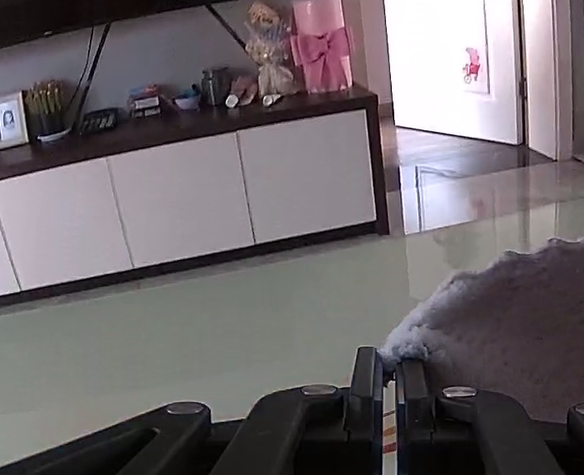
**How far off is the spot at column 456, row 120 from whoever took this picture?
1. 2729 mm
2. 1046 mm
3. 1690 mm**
1. 2729 mm

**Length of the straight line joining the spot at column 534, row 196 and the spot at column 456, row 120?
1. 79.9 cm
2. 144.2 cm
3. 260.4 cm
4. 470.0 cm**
1. 79.9 cm

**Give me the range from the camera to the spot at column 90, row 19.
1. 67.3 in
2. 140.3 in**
1. 67.3 in

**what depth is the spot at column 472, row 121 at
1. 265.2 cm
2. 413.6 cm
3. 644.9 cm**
1. 265.2 cm

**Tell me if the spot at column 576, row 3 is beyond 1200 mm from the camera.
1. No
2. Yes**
2. Yes

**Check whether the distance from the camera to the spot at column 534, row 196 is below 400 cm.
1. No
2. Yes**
2. Yes

